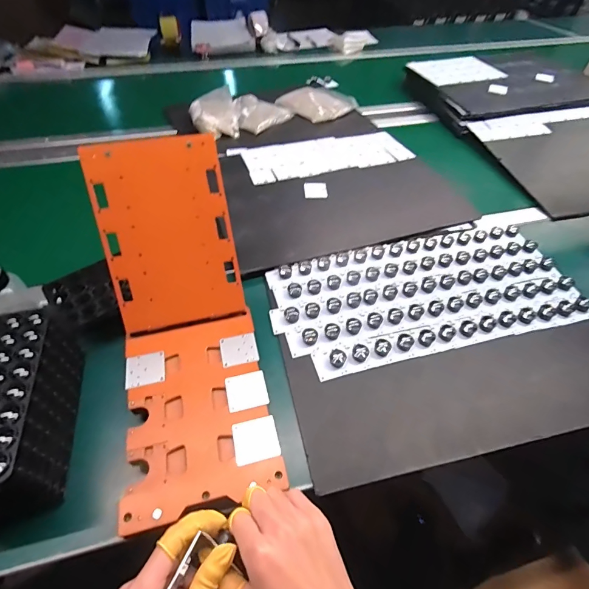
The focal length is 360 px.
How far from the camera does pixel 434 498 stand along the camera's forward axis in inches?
32.98

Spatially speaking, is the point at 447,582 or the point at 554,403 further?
the point at 447,582

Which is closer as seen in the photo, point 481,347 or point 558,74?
point 481,347

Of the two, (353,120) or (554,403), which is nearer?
(554,403)

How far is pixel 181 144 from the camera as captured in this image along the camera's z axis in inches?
17.68

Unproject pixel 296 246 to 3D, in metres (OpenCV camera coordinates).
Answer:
(0.003, -0.085, 0.633)

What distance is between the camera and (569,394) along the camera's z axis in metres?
0.478

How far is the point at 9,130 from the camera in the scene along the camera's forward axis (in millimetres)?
1064

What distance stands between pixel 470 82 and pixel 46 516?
126.9 centimetres

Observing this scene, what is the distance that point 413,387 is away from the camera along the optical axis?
47.5 centimetres

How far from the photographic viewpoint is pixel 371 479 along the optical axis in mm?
405

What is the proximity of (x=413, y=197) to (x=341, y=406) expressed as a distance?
50.6cm

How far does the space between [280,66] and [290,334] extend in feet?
3.857

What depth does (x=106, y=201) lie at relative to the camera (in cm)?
44.1

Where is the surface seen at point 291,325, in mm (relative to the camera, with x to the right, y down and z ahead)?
(-4, 46, 532)

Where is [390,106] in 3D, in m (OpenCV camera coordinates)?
(0.274, -0.538, 1.025)

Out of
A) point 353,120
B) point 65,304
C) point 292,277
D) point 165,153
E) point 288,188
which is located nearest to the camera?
point 165,153

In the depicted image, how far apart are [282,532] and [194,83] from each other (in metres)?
1.418

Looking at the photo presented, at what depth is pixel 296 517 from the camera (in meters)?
0.292

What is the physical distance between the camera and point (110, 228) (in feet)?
1.455

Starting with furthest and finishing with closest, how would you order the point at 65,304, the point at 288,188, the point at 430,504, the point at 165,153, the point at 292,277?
the point at 430,504 → the point at 288,188 → the point at 292,277 → the point at 65,304 → the point at 165,153

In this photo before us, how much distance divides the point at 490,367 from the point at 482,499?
512 mm

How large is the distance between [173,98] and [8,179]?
2.251ft
